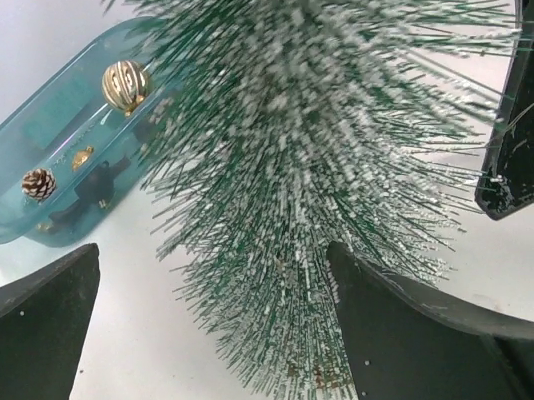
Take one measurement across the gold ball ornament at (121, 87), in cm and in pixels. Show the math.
True size: about 7.0 cm
Endpoints: (108, 103), (142, 66)
Apparent size = sqrt((142 - 108)^2 + (103 - 66)^2) = 50 px
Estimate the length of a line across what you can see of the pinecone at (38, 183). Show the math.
True size: about 4.4 cm
Endpoints: (32, 197), (46, 169)
Apparent size = sqrt((46 - 32)^2 + (197 - 169)^2) = 31 px
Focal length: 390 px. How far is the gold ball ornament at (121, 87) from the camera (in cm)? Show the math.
Depth = focal length * true size / apparent size = 390 * 7.0 / 50 = 54.6 cm
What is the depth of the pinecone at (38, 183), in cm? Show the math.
Depth = focal length * true size / apparent size = 390 * 4.4 / 31 = 55.4 cm
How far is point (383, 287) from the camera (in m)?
0.100
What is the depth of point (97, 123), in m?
0.620
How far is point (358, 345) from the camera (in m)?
0.118
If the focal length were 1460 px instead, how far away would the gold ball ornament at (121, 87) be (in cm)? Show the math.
Depth = focal length * true size / apparent size = 1460 * 7.0 / 50 = 204.4 cm
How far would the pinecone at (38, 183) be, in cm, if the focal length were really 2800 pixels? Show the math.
Depth = focal length * true size / apparent size = 2800 * 4.4 / 31 = 397.4 cm
